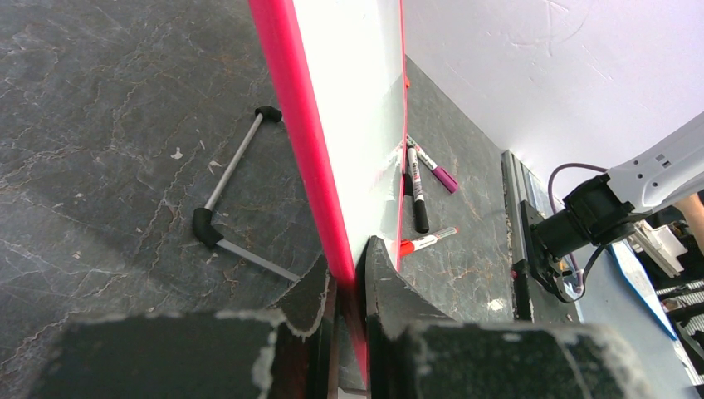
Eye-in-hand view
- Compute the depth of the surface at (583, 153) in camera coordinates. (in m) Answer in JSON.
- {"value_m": 0.784}
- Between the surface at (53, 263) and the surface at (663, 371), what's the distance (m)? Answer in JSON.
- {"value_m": 0.875}
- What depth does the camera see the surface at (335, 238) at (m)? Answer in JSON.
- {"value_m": 0.094}
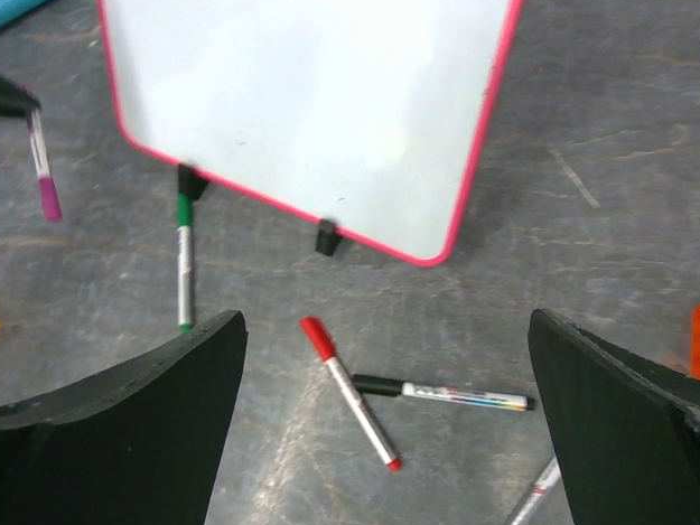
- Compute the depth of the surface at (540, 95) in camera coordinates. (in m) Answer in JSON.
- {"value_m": 0.423}
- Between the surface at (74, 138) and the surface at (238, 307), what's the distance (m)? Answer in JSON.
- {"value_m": 0.280}
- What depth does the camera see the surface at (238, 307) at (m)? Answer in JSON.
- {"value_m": 0.440}
